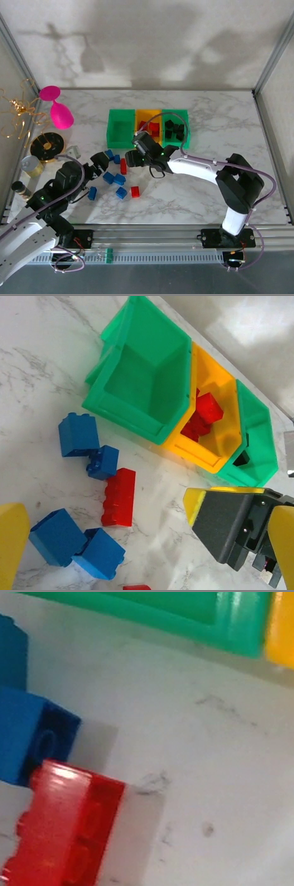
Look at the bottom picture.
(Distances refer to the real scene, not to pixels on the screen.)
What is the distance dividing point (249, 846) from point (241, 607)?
0.266 ft

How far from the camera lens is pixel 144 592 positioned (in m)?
0.162

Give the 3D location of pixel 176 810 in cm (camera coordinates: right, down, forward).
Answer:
(1.1, 2.6, 18.2)

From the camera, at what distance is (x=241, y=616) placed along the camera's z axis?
148mm

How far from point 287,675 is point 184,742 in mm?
45

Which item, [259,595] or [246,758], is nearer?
[259,595]

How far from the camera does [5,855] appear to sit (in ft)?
0.653

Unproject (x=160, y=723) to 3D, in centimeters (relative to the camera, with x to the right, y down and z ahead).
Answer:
(0.5, -0.6, 19.1)

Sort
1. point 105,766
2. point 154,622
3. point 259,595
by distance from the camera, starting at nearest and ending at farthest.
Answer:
point 259,595 < point 154,622 < point 105,766

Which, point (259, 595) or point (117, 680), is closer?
point (259, 595)

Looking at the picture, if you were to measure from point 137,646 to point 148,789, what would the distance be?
0.058m

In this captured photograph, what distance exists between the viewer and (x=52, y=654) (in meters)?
0.211

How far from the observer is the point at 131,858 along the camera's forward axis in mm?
184

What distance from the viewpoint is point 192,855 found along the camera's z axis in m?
0.178

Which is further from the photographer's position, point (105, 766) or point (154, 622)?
point (105, 766)

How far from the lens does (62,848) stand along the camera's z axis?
0.522 feet

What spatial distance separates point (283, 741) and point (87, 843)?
0.254 feet

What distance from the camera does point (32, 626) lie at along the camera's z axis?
217mm

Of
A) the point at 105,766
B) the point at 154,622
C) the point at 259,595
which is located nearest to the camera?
the point at 259,595

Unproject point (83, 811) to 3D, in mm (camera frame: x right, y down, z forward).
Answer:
(-20, 24, 162)

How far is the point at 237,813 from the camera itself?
0.577ft

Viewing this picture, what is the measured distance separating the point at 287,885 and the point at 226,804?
34 millimetres
